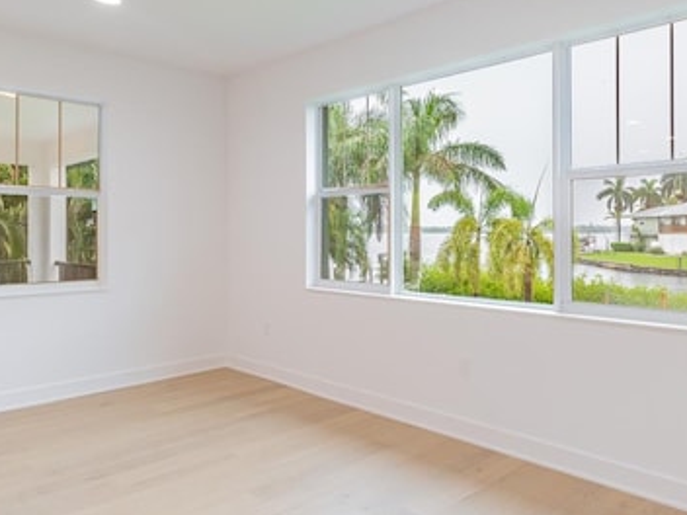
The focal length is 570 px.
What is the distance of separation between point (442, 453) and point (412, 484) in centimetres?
42

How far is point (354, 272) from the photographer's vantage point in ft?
14.6

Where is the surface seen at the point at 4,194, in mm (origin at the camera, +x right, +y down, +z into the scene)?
(-2384, -476, 4513)

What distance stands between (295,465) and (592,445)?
60.9 inches

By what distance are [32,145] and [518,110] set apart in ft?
11.8

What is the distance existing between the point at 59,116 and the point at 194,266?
159cm

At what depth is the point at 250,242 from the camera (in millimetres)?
5265

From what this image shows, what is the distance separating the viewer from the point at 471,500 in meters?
2.68

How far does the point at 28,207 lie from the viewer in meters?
4.65

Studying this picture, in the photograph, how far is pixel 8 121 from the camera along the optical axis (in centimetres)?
452

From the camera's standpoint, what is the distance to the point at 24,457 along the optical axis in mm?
3543

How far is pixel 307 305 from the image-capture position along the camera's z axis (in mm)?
4632

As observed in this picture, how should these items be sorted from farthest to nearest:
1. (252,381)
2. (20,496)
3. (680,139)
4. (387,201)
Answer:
(252,381) → (387,201) → (20,496) → (680,139)

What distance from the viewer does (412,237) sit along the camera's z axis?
3977 millimetres

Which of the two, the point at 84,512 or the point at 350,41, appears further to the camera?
the point at 350,41

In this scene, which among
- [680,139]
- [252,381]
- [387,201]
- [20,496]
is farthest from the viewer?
[252,381]

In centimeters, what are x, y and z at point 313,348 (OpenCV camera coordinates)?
(-20, 69, 458)

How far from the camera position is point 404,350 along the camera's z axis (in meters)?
3.80

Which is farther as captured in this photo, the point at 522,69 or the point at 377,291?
the point at 377,291

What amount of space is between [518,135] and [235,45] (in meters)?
2.39

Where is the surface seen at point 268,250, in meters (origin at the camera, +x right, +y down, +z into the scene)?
(-0.60, -0.07, 5.04)

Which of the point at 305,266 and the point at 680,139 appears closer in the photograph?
the point at 680,139

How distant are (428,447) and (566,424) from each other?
0.83 m
